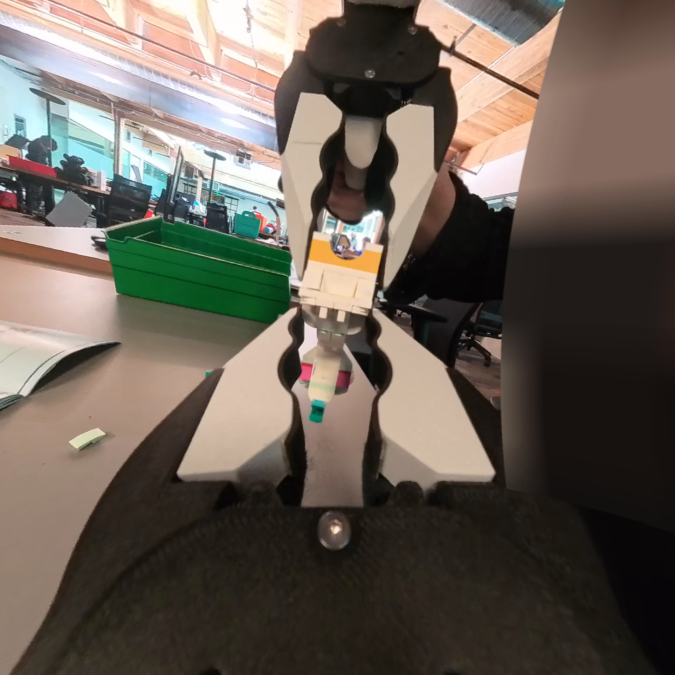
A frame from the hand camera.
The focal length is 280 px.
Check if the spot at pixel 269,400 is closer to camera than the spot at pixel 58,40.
Yes.
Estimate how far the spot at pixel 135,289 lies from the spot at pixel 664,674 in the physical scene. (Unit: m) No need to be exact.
0.7 m.
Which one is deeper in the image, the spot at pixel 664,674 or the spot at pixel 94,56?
The spot at pixel 94,56.
